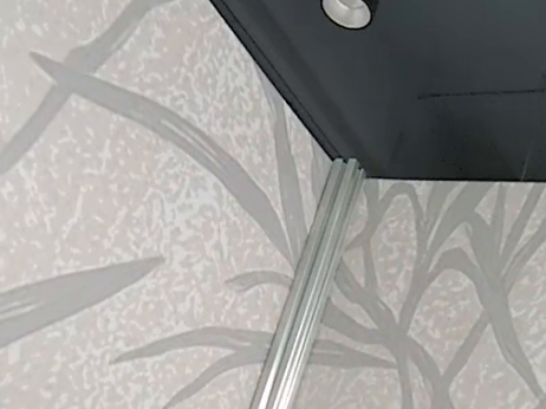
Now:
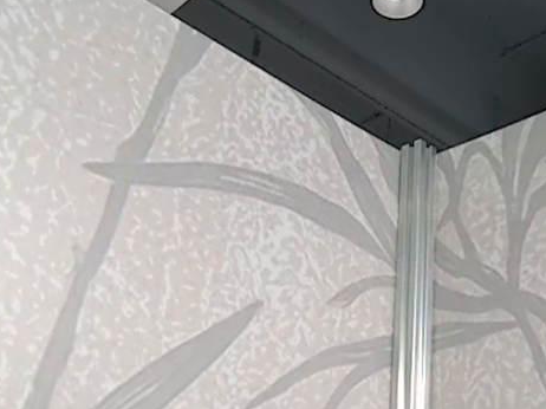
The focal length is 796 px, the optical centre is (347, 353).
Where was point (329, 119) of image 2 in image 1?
[278, 105]
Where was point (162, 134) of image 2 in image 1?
[119, 55]
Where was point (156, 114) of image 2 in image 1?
[119, 32]
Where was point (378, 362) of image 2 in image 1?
[254, 355]
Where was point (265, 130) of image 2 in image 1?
[217, 92]
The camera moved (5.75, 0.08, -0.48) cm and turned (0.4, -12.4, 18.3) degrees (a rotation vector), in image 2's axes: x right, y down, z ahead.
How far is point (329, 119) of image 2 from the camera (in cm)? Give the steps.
Match in image 1: (278, 105)
Lens distortion: small, but non-square pixels can throw off triangulation
Depth by eye ≈ 87.7 cm
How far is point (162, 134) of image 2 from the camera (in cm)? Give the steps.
Match in image 1: (119, 55)
Lens distortion: small, but non-square pixels can throw off triangulation
Depth by eye ≈ 72.1 cm
